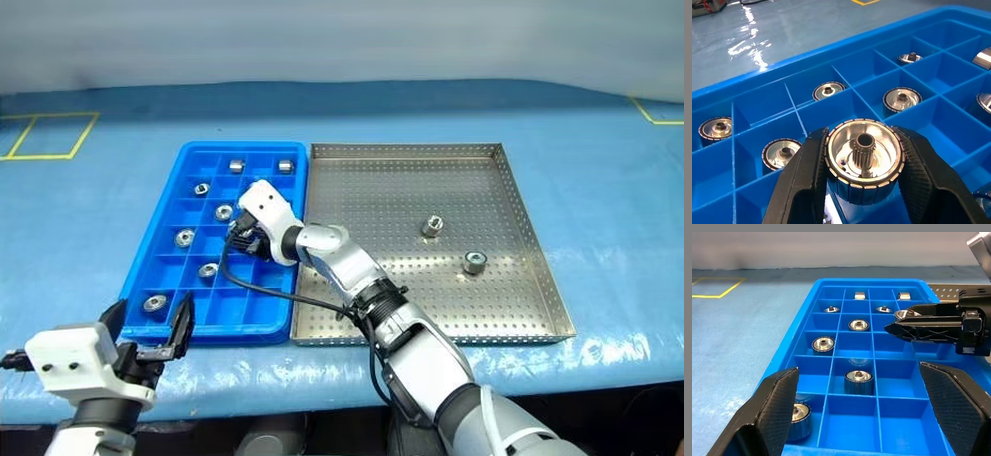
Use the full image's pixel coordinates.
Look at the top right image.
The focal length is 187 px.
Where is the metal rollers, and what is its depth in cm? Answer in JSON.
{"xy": [863, 161], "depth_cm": 7.8}
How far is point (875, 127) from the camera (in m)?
0.090
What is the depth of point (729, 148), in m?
0.161
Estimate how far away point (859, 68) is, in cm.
22.0
